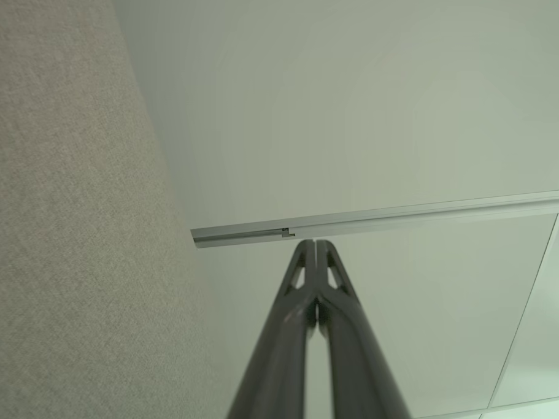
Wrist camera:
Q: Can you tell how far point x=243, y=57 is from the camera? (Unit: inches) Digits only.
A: 23.8
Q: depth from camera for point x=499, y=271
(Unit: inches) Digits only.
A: 33.3
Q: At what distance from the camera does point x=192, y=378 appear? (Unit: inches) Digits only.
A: 14.4
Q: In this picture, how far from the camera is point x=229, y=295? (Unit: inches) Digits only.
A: 35.4
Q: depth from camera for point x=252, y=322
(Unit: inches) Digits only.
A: 37.2
